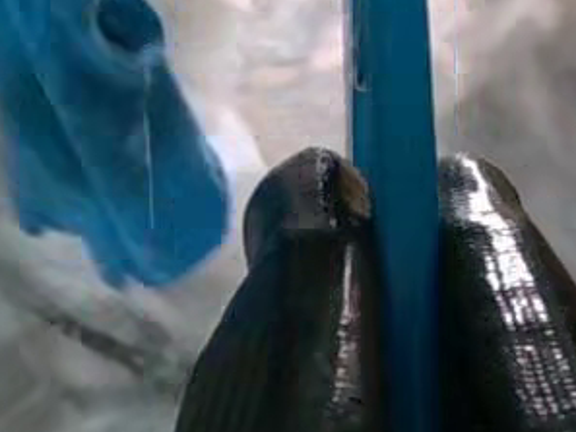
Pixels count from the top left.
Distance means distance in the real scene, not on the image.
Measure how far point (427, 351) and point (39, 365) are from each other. 29.7 inches
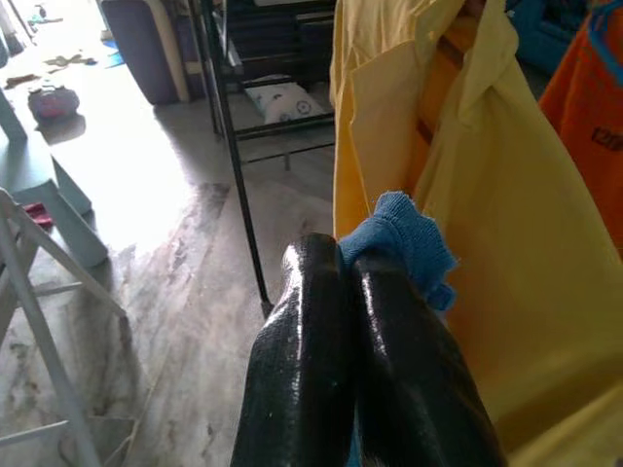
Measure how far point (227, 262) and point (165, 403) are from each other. 14.9 inches
